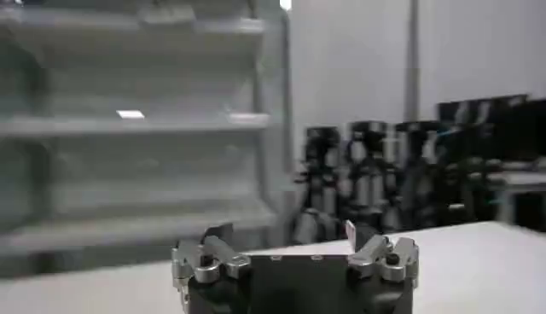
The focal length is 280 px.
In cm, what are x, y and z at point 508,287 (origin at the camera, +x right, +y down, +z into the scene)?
(35.3, 19.1, 42.2)

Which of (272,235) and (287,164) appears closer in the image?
(287,164)

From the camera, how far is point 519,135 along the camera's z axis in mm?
1606

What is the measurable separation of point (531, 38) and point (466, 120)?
3.332 ft

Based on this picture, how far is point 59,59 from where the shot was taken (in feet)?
3.86

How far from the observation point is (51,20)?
0.86 metres

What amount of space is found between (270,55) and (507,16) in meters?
1.99

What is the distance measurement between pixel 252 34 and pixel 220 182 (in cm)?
66.8

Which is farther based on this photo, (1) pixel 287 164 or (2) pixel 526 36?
(2) pixel 526 36

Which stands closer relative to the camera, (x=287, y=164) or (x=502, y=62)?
(x=287, y=164)

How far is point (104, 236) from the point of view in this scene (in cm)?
89.6

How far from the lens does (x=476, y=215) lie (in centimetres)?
133.0

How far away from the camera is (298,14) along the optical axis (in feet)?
5.18

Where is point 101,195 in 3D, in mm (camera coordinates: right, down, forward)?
(-750, 154, 1221)

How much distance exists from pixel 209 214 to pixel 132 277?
1.887 ft

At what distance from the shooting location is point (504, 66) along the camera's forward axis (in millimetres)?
2002

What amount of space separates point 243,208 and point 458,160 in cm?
108.7

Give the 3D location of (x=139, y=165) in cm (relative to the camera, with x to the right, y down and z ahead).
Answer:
(-60.0, 2.1, 125.3)

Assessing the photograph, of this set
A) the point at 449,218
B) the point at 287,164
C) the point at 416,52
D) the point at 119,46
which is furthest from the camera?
the point at 416,52

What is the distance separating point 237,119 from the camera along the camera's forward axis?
3.254ft

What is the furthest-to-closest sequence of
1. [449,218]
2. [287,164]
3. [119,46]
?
[449,218] → [119,46] → [287,164]

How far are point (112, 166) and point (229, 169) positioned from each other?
509mm

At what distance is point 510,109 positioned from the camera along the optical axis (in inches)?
63.91
